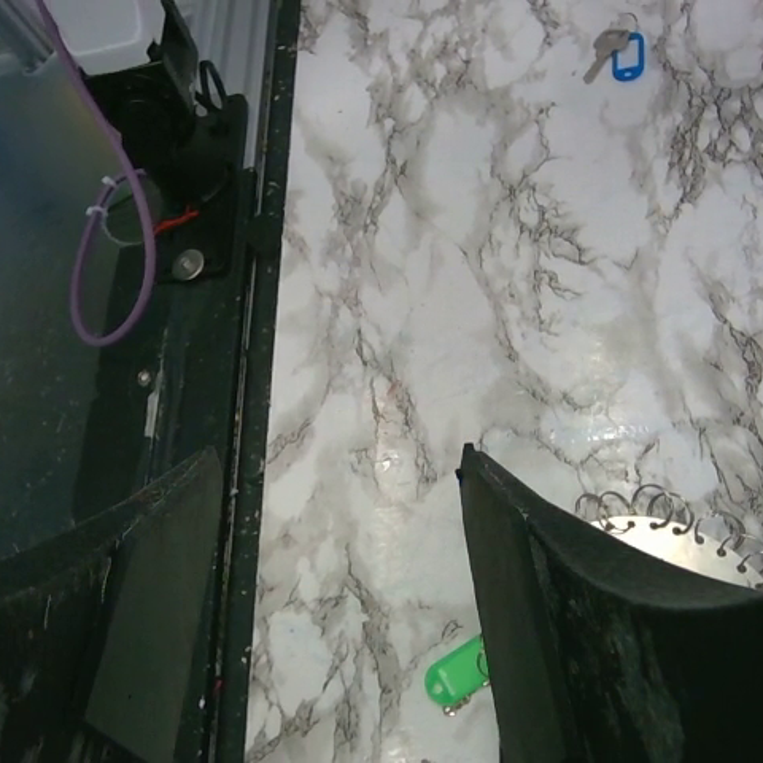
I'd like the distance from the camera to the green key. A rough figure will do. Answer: 34 cm
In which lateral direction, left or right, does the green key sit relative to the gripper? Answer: right
